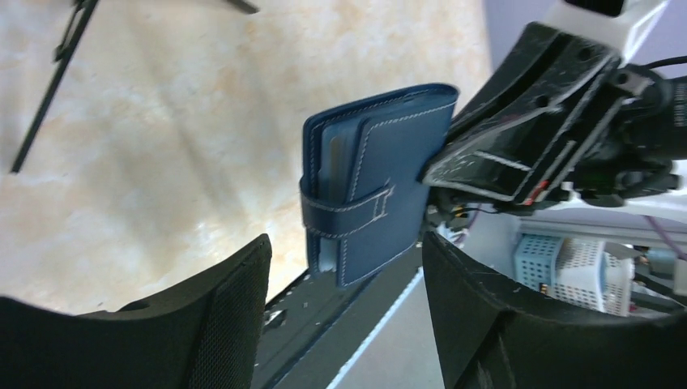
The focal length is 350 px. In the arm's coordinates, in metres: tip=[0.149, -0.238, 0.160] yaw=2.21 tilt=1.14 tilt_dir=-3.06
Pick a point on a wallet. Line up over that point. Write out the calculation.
Wallet: pixel (373, 138)
Where the gripper would land: (191, 223)
Error right in the picture ≈ 0.004 m
Error up in the picture ≈ 0.043 m
Picture right, in the arm's axes = (cos(yaw), sin(yaw)) = (cos(2.21), sin(2.21)) = (-0.597, 0.803)
Picture up, in the arm's axes = (-sin(yaw), cos(yaw)) = (-0.803, -0.597)
Move = error right · picture right + error up · picture up = 0.004 · (-0.597, 0.803) + 0.043 · (-0.803, -0.597) = (-0.037, -0.022) m
New position = tip + move = (0.149, -0.238) + (-0.037, -0.022) = (0.112, -0.260) m
Distance to move = √((-0.037)² + (-0.022)²) = 0.043 m
Lined up before moving (within 0.02 m)? 0.043 ≥ 0.02, so no
